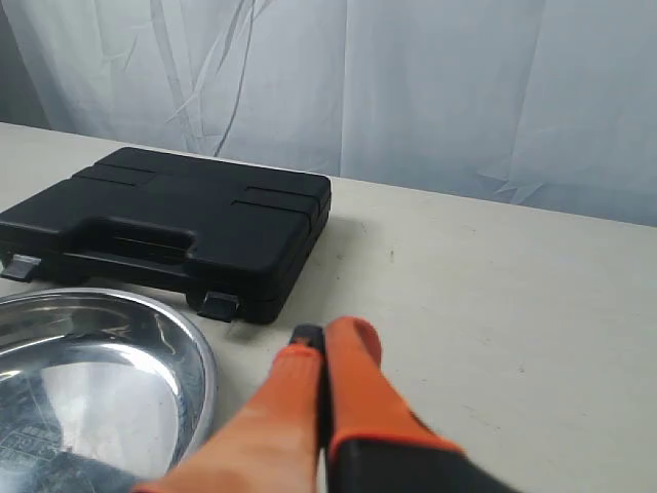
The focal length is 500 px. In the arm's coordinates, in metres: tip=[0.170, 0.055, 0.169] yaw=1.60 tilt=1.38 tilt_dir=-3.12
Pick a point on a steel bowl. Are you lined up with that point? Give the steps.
Steel bowl: pixel (108, 375)
Going straight down, the gripper lands: below the image
Offset right in the image ≈ -0.152 m
Offset up in the image ≈ 0.177 m
Image right, in the arm's axes = (cos(yaw), sin(yaw)) = (cos(1.60), sin(1.60)) = (-0.029, 1.000)
Image up, in the arm's axes = (-sin(yaw), cos(yaw)) = (-1.000, -0.029)
Move = offset right × image right + offset up × image up = -0.152 × (-0.029, 1.000) + 0.177 × (-1.000, -0.029) = (-0.173, -0.157) m
New position = tip + move = (0.170, 0.055) + (-0.173, -0.157) = (-0.003, -0.102) m
Length of the move = √((-0.173)² + (-0.157)²) = 0.234 m
Lined up (within 0.02 m)? 0.234 ≥ 0.02, so no
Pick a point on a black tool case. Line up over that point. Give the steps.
Black tool case: pixel (222, 233)
Going straight down, the gripper lands: below the image
Offset right in the image ≈ -0.084 m
Offset up in the image ≈ 0.296 m
Image right, in the arm's axes = (cos(yaw), sin(yaw)) = (cos(1.60), sin(1.60)) = (-0.029, 1.000)
Image up, in the arm's axes = (-sin(yaw), cos(yaw)) = (-1.000, -0.029)
Move = offset right × image right + offset up × image up = -0.084 × (-0.029, 1.000) + 0.296 × (-1.000, -0.029) = (-0.294, -0.093) m
New position = tip + move = (0.170, 0.055) + (-0.294, -0.093) = (-0.124, -0.038) m
Length of the move = √((-0.294)² + (-0.093)²) = 0.308 m
Already lined up (within 0.02 m)? 0.308 ≥ 0.02, so no
